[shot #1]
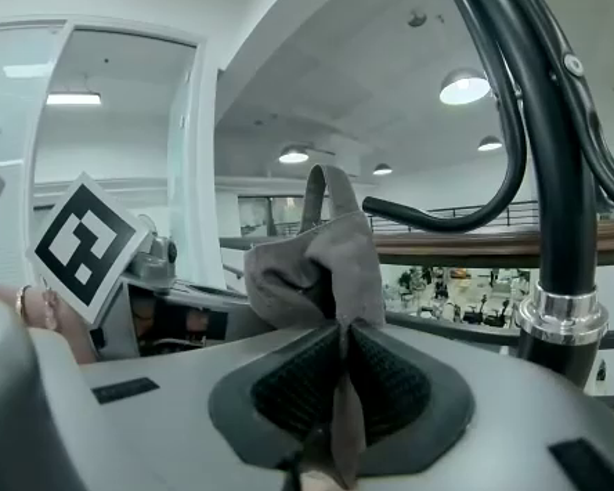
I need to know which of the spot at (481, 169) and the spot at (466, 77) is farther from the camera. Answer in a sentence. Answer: Of the spot at (481, 169) and the spot at (466, 77), the more distant from the viewpoint is the spot at (481, 169).
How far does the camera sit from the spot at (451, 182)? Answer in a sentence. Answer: Measured from the camera, the spot at (451, 182) is 4.01 meters away.
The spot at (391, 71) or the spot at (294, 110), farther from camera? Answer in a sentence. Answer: Of the spot at (391, 71) and the spot at (294, 110), the one farther from the camera is the spot at (294, 110).
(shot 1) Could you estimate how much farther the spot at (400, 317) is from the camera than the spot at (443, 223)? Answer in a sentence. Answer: Behind the spot at (443, 223), at a greater camera distance, sits the spot at (400, 317), by 0.40 meters.
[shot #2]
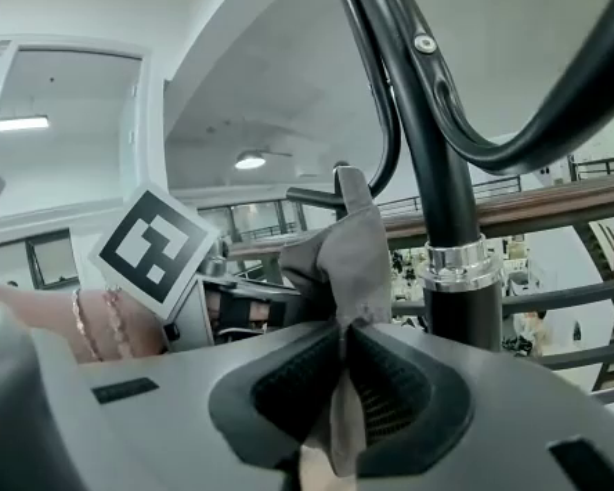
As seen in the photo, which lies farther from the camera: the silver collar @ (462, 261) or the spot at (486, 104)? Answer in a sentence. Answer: Of the silver collar @ (462, 261) and the spot at (486, 104), the more remote from the camera is the spot at (486, 104).
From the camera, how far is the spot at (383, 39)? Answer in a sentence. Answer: The distance from the camera to the spot at (383, 39) comes out to 0.09 meters.
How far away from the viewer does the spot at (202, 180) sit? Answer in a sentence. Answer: In camera coordinates, the spot at (202, 180) has a depth of 4.06 meters.
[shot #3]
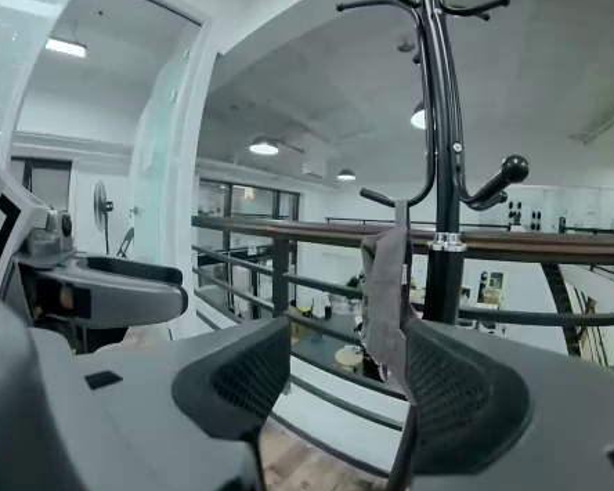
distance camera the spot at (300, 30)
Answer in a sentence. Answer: The camera sees the spot at (300, 30) at a depth of 0.88 meters.
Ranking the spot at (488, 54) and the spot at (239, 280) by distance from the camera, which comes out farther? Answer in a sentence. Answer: Comparing how far the spot at (488, 54) and the spot at (239, 280) are from the camera, the farther is the spot at (239, 280).
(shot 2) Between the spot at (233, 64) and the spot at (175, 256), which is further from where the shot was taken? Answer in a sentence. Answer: Of the spot at (175, 256) and the spot at (233, 64), the one sitting further away is the spot at (233, 64).
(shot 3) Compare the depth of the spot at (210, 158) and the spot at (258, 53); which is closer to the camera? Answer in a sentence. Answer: Comparing how far the spot at (210, 158) and the spot at (258, 53) are from the camera, the nearer is the spot at (258, 53).
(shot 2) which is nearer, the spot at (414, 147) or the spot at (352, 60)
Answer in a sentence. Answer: Between the spot at (414, 147) and the spot at (352, 60), the one that comes first in depth is the spot at (414, 147).
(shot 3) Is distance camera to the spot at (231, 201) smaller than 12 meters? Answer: yep
